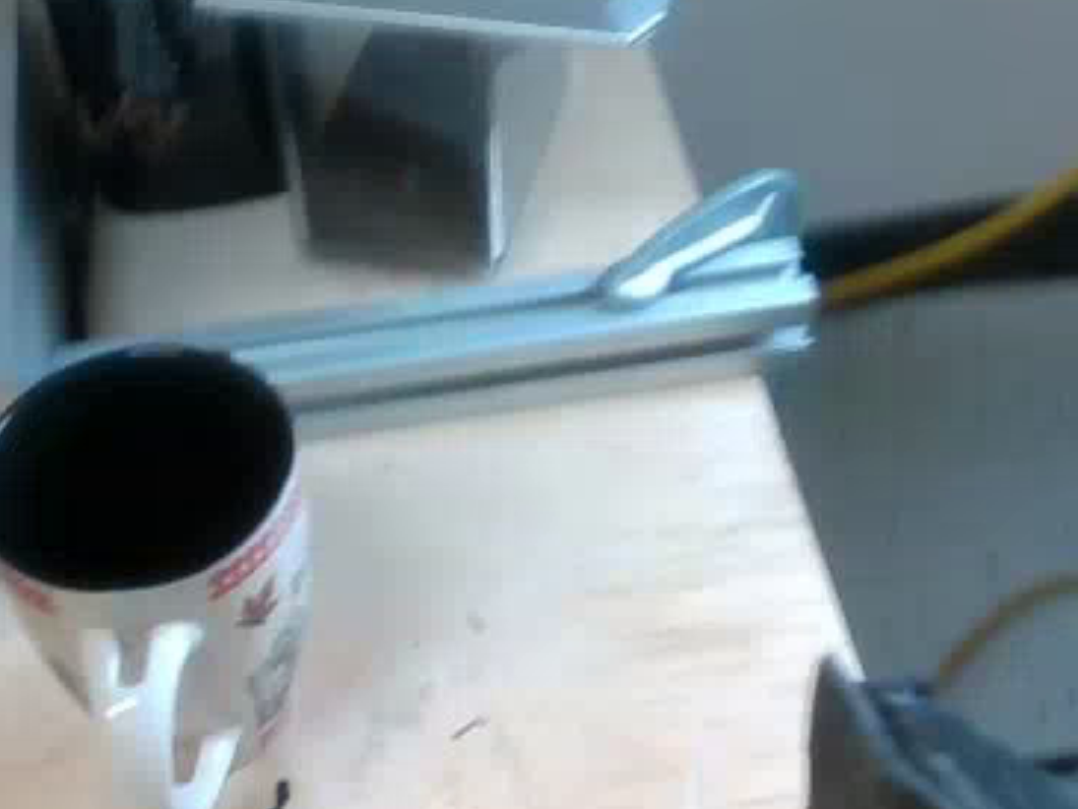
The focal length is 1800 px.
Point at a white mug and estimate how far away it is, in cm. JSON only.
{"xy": [137, 509], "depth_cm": 48.6}
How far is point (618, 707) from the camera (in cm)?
50.3
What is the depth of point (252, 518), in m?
0.421
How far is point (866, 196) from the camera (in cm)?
163.4
